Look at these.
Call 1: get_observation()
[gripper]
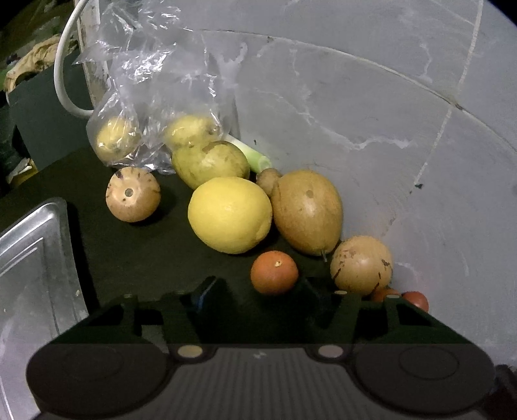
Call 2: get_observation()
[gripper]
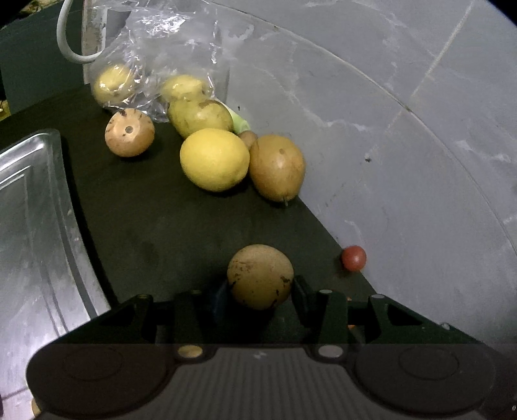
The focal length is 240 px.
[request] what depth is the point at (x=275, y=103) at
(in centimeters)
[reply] 22.4
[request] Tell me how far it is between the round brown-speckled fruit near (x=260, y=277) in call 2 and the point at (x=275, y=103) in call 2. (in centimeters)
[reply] 17.6
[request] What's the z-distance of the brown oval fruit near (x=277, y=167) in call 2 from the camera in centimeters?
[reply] 19.9
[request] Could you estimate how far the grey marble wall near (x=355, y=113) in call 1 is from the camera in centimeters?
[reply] 13.4
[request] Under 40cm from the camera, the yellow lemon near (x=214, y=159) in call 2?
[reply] yes
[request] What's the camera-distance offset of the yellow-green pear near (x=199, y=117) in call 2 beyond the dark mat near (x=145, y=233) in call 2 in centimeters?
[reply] 2.8
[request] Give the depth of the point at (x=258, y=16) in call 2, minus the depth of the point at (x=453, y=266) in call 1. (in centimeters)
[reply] 6.2
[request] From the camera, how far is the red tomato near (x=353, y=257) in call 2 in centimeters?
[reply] 20.7
